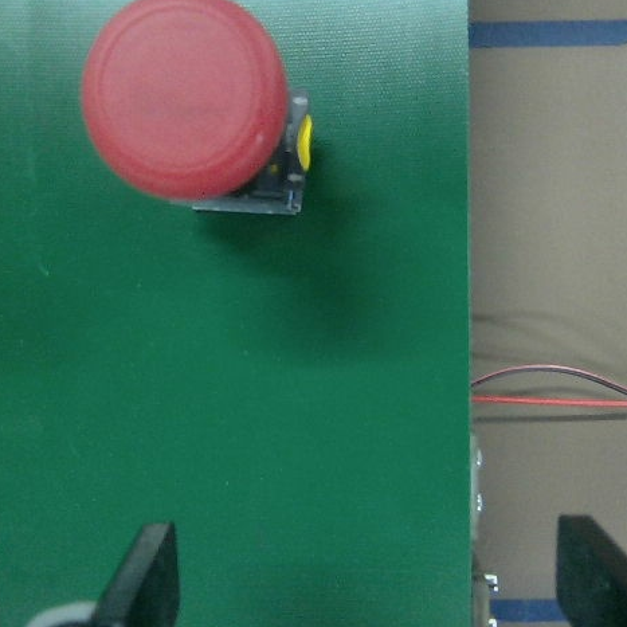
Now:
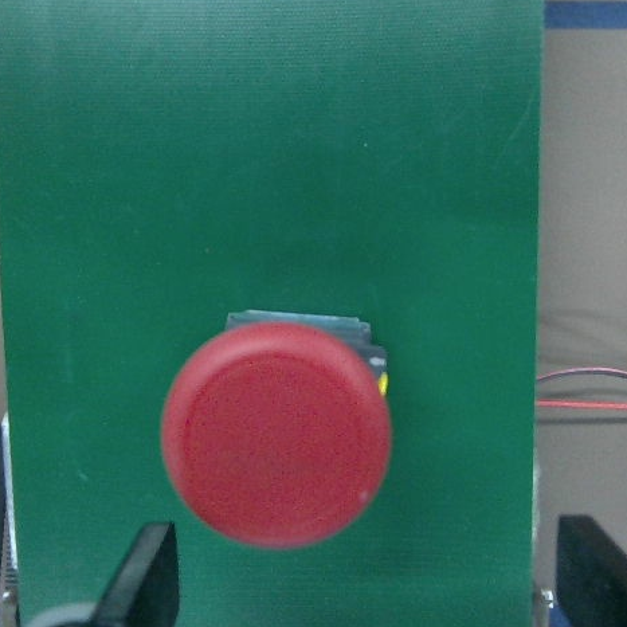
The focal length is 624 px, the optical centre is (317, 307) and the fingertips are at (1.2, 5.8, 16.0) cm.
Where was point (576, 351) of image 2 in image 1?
[529, 350]
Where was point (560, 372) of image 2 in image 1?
[513, 368]
